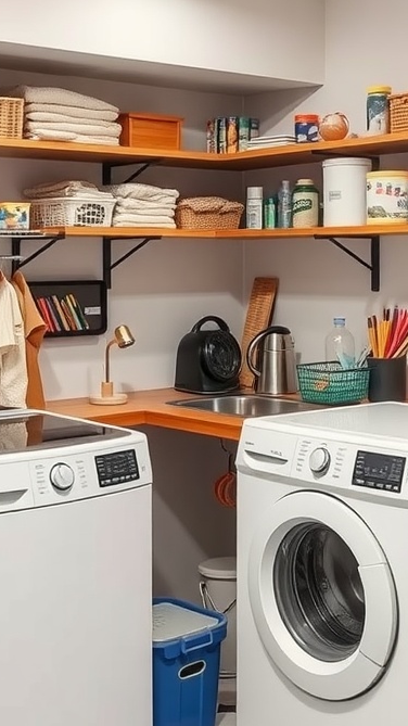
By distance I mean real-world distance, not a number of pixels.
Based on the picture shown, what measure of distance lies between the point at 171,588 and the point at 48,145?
5.98 ft

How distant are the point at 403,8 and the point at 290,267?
108 centimetres

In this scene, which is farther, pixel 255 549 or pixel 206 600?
pixel 206 600

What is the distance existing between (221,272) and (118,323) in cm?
58

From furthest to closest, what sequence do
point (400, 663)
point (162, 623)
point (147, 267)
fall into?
point (147, 267)
point (162, 623)
point (400, 663)

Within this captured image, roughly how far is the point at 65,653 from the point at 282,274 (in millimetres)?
1975

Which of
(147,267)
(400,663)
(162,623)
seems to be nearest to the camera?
(400,663)

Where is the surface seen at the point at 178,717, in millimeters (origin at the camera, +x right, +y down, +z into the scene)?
(-77, 1079, 3393)

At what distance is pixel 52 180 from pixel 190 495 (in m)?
1.36

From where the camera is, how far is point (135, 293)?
420 centimetres

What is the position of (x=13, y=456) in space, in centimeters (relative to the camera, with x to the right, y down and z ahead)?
(-49, 24, 284)

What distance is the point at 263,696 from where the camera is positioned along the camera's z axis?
10.4ft

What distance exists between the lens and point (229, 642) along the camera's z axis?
13.3 feet

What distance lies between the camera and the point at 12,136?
136 inches

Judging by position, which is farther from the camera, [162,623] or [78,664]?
[162,623]

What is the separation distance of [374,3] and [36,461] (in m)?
2.10

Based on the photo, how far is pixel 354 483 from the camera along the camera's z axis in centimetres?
287

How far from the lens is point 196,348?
4.17 metres

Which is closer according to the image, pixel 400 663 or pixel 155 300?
pixel 400 663

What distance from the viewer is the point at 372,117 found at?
353 cm

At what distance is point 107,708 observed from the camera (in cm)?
302

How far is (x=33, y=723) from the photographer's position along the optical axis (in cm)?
285

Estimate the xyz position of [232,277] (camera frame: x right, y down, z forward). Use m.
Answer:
(0.12, -0.35, 4.55)
